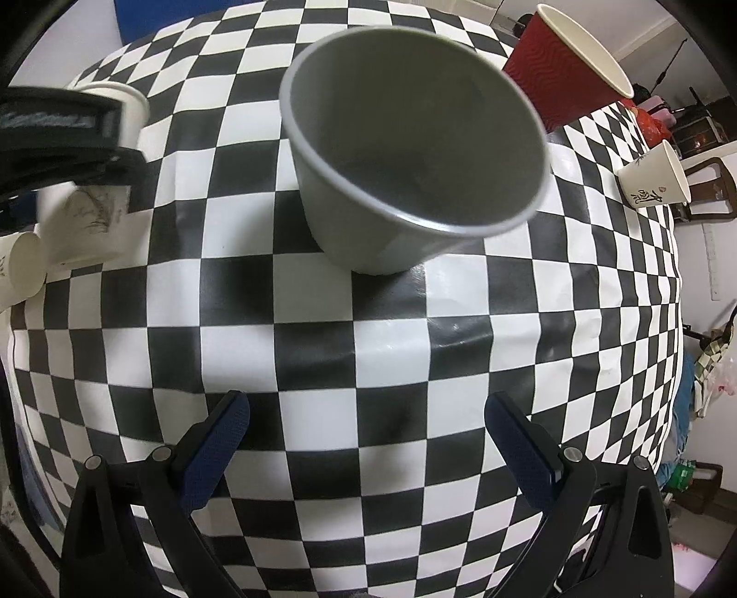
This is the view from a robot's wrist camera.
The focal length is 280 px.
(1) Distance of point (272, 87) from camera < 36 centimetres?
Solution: Yes.
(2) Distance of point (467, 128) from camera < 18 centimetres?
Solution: Yes.
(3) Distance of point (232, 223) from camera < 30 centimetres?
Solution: Yes.
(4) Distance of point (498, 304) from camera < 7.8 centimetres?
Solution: No.
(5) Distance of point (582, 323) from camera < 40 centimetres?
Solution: Yes.
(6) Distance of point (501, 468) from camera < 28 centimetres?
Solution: Yes.
